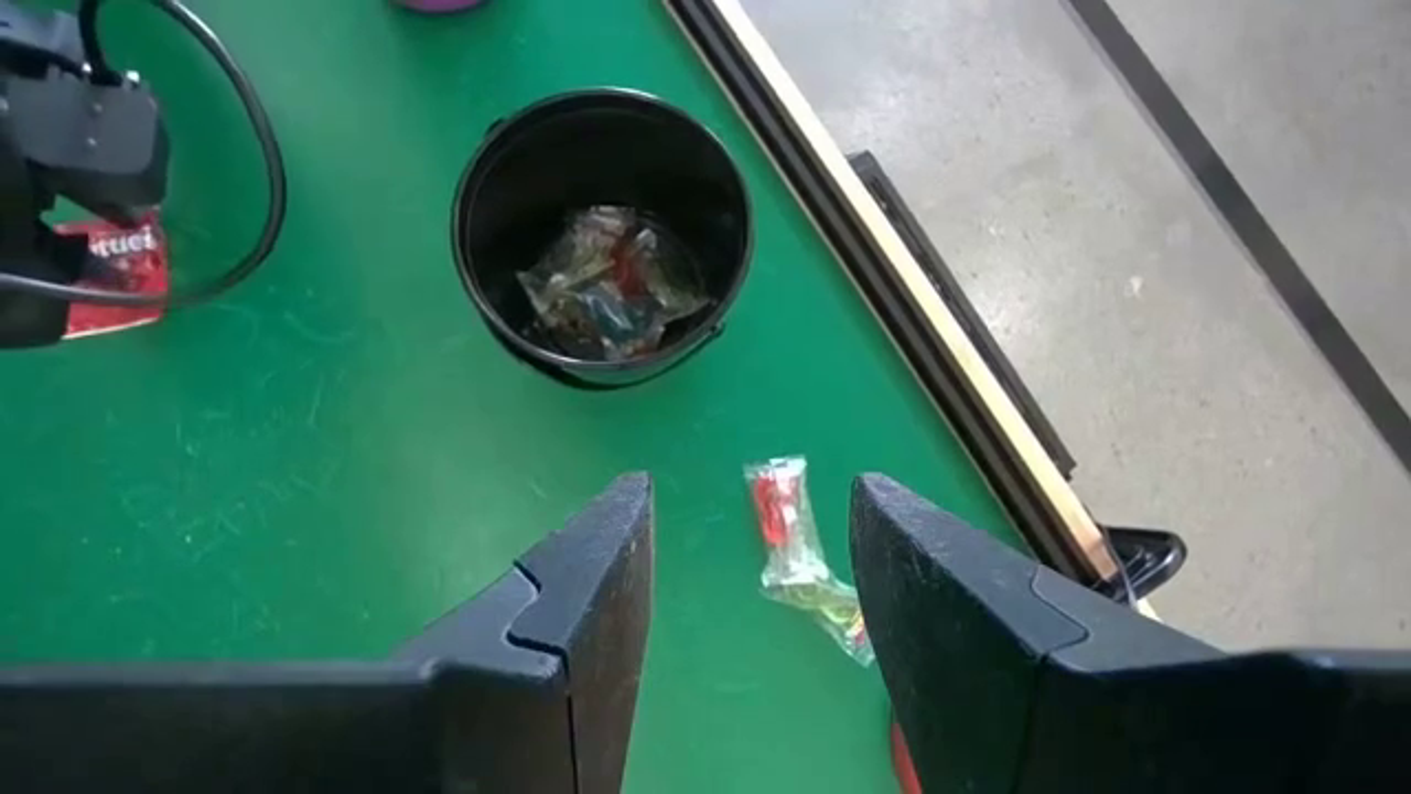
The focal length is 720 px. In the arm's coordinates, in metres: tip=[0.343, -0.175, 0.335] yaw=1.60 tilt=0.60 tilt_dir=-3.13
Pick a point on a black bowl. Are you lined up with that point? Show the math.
Black bowl: at (600, 232)
Where the gripper would land if lowered straight down: (713, 552)
Error right in the picture ≈ -0.070 m
Error up in the picture ≈ 0.191 m
Picture right, in the arm's axes = (cos(yaw), sin(yaw)) = (cos(1.60), sin(1.60)) = (-0.029, 1.000)
Picture up, in the arm's axes = (-sin(yaw), cos(yaw)) = (-1.000, -0.029)
Move = error right × picture right + error up × picture up = -0.070 × (-0.029, 1.000) + 0.191 × (-1.000, -0.029) = (-0.189, -0.076) m
Target = tip + move = (0.343, -0.175) + (-0.189, -0.076) = (0.154, -0.251) m
Distance to move = √((-0.189)² + (-0.076)²) = 0.204 m
Lined up (within 0.02 m)? 0.204 ≥ 0.02, so no
